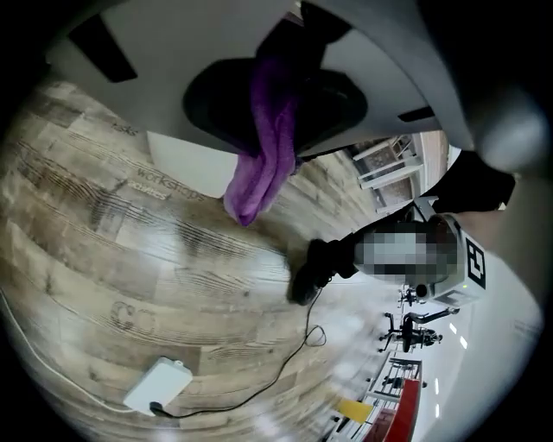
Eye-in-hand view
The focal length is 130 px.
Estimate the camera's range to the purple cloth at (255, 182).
10.9 cm from the camera.
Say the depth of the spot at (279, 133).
About 8.3 cm.
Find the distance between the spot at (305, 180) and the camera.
62.5 cm or so.
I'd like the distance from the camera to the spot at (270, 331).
34.2 cm.
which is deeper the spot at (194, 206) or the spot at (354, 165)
The spot at (354, 165) is the more distant one.
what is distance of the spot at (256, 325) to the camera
32.2 cm or so.
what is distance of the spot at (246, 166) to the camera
10.5 cm.
